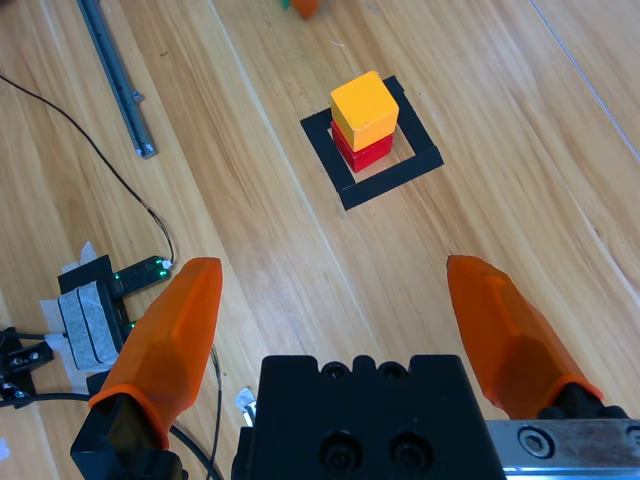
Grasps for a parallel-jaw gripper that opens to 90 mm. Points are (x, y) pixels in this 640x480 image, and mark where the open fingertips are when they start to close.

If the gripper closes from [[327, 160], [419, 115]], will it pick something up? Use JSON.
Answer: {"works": true}

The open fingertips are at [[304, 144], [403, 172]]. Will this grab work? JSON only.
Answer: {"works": false, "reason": "slips"}

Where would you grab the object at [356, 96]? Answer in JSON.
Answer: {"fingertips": [[342, 166], [383, 77]]}

